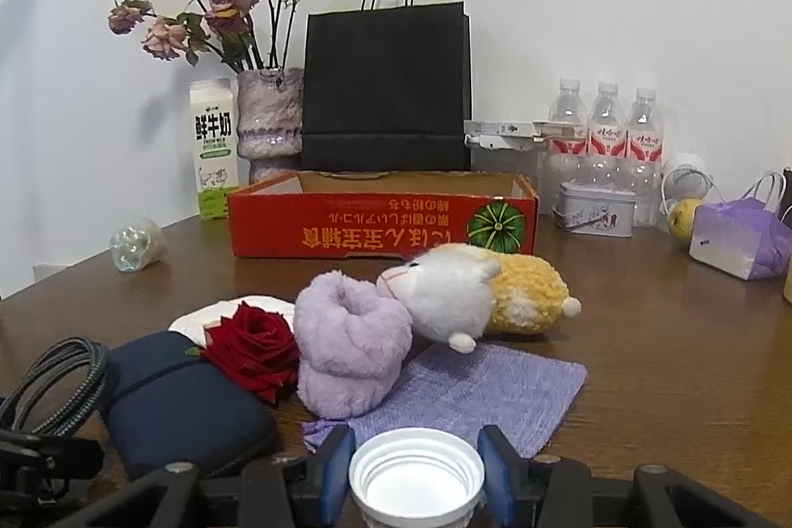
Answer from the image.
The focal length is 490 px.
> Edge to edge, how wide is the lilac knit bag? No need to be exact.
Measured across, the lilac knit bag comes to 53 mm.
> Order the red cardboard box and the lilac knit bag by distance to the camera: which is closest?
Between the red cardboard box and the lilac knit bag, the one closer to the camera is the lilac knit bag.
